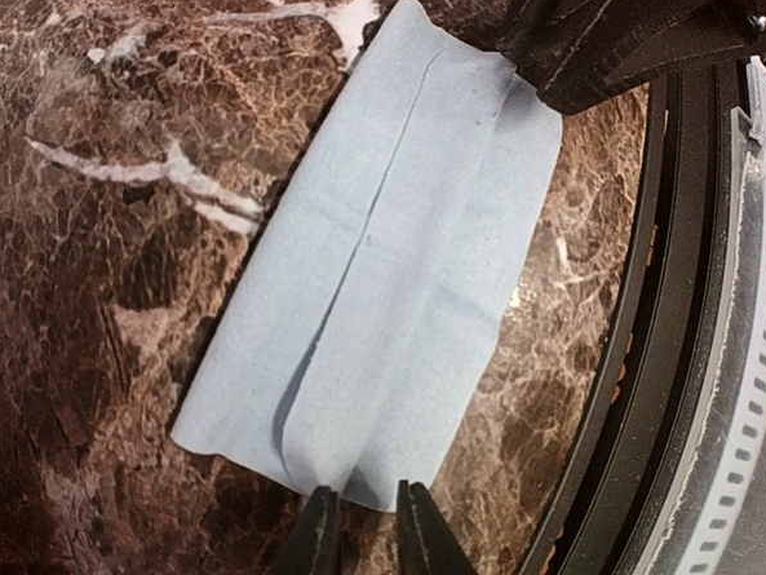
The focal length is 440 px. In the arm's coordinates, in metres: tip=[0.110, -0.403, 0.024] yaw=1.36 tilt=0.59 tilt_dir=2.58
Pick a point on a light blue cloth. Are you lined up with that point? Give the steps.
Light blue cloth: pixel (351, 348)
Spot straight below the gripper: (360, 485)
Error right in the picture: about -0.003 m
Error up in the picture: about 0.036 m
Picture right, in the arm's axes = (cos(yaw), sin(yaw)) = (cos(1.36), sin(1.36)) = (0.209, 0.978)
Picture up, in the arm's axes = (-sin(yaw), cos(yaw)) = (-0.978, 0.209)
Move = error right * picture right + error up * picture up = -0.003 * (0.209, 0.978) + 0.036 * (-0.978, 0.209) = (-0.036, 0.005) m
Goal = tip + move = (0.110, -0.403) + (-0.036, 0.005) = (0.074, -0.398) m
Distance to move = sqrt((-0.036)^2 + 0.005^2) = 0.036 m
Lined up (within 0.02 m)? 0.036 >= 0.02, so no
